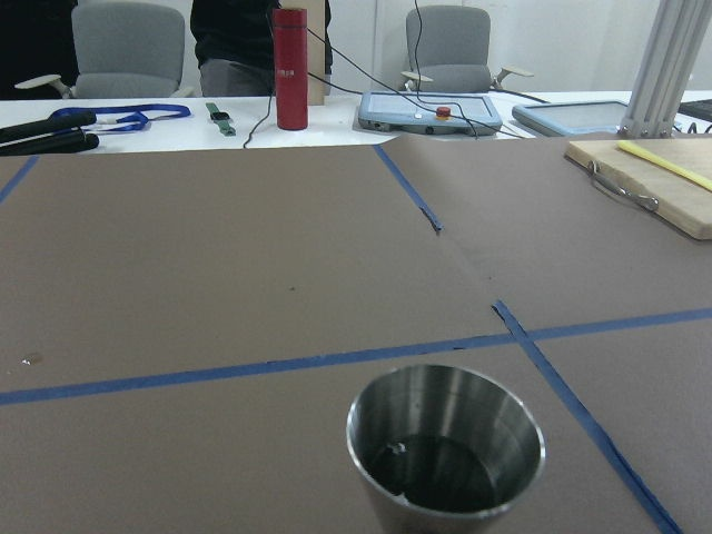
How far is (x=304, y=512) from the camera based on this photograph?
0.770 ft

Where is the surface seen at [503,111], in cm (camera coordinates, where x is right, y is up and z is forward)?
(34.4, 37.0, 121.2)

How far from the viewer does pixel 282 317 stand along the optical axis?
0.357m

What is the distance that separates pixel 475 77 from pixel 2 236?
225.8cm

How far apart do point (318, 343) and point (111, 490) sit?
0.141m

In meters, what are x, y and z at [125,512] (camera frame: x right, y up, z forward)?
(-0.104, -0.109, 0.232)

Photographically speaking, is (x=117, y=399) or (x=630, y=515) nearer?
(x=630, y=515)

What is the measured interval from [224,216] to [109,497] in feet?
0.954

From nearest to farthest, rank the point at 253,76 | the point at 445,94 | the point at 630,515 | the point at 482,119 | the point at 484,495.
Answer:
the point at 484,495, the point at 630,515, the point at 482,119, the point at 445,94, the point at 253,76

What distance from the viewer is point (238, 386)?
300mm

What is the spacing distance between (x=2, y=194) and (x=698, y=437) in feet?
1.977

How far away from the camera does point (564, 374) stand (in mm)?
319

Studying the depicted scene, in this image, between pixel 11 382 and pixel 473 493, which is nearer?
pixel 473 493

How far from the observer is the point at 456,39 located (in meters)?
2.311

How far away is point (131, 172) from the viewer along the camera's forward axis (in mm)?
566

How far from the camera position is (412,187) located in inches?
21.98

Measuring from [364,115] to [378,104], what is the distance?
9.4cm

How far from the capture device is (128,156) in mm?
609

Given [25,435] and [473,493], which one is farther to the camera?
[25,435]

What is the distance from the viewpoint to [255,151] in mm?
635

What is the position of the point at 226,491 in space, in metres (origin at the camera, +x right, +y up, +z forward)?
(-0.061, -0.104, 0.243)

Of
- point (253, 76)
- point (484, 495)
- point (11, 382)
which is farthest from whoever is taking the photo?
point (253, 76)

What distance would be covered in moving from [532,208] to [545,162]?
14.3cm
